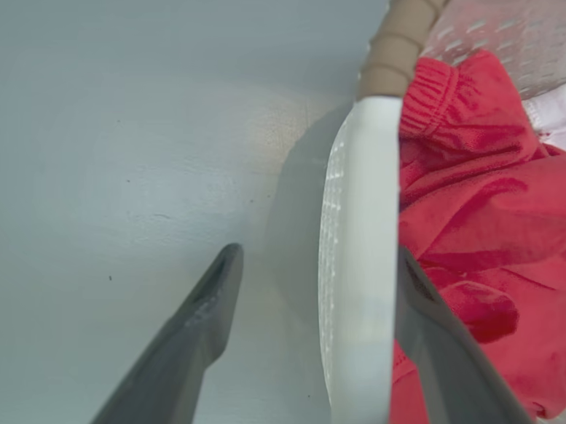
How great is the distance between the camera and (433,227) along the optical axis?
0.407 ft

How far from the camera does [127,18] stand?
17.6 cm

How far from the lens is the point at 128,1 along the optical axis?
0.579 feet

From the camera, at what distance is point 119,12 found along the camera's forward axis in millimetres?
176

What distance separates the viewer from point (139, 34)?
17.7 cm
